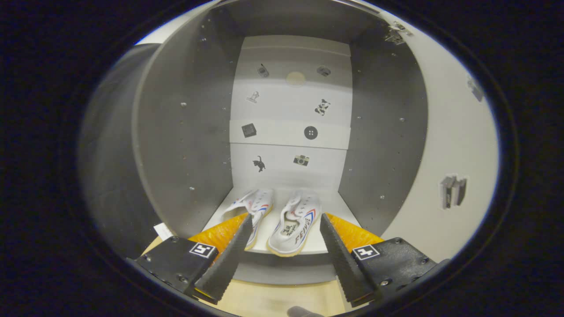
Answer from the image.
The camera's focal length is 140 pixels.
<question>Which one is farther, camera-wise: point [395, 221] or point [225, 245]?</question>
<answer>point [395, 221]</answer>
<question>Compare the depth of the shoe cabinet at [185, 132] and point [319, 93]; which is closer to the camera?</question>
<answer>the shoe cabinet at [185, 132]</answer>
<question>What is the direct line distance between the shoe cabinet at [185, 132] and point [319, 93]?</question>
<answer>35.7 centimeters</answer>
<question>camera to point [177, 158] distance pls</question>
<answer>16.8 centimeters</answer>
